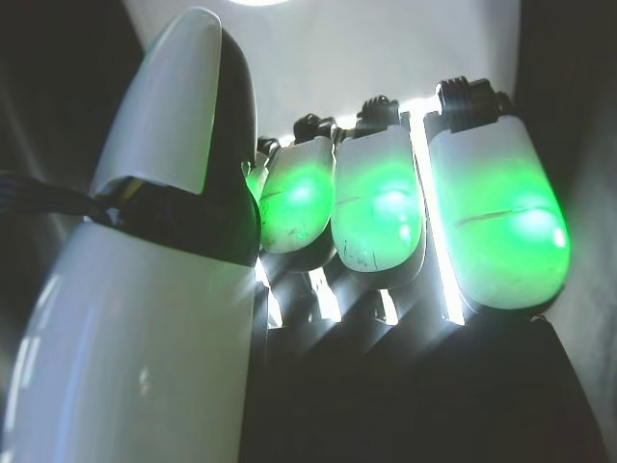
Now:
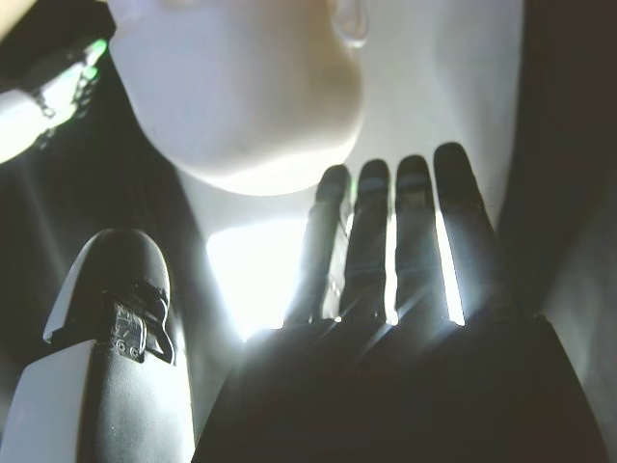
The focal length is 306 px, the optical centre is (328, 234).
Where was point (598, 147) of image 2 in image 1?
out of view
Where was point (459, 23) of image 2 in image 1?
out of view
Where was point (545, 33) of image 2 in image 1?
out of view
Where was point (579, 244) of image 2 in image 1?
[595, 82]
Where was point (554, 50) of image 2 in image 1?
out of view
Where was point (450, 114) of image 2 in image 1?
out of view
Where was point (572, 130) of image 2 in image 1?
out of view
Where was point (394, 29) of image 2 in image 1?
out of view
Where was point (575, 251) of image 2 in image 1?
[590, 91]
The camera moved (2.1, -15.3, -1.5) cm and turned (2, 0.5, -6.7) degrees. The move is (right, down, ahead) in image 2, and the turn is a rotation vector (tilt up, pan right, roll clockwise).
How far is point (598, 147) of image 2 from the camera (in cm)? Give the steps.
Match in image 1: out of view, so can't triangulate
Depth ~ 34.2 cm
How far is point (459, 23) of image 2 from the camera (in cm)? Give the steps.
Match in image 1: out of view, so can't triangulate
Depth ~ 33.7 cm
